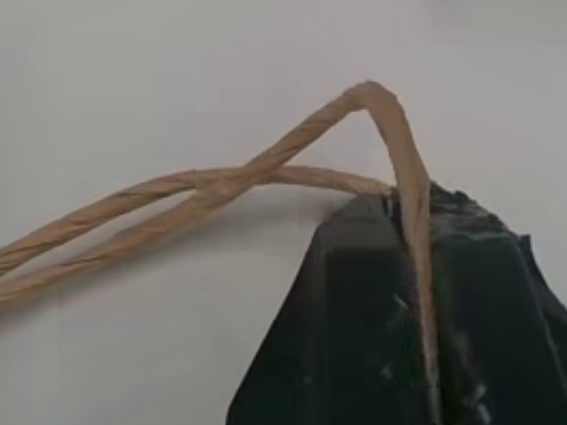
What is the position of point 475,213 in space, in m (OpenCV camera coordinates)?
(0.019, 0.000, 0.085)

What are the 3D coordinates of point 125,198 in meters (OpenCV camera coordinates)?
(-0.025, -0.002, 0.135)

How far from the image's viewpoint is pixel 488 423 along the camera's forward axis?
61mm

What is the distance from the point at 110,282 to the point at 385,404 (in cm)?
8.3

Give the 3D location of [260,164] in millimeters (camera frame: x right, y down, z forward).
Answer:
(-3, -8, 131)

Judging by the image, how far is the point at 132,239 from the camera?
13.6cm

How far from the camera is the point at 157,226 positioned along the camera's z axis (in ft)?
0.45

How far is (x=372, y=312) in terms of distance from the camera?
0.230 feet

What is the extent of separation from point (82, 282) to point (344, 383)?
0.08 metres

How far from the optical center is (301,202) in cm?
13.7

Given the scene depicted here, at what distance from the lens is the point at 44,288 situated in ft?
0.45

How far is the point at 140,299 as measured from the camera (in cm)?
13.5

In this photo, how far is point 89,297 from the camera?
0.449 feet

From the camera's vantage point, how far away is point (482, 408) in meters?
0.06
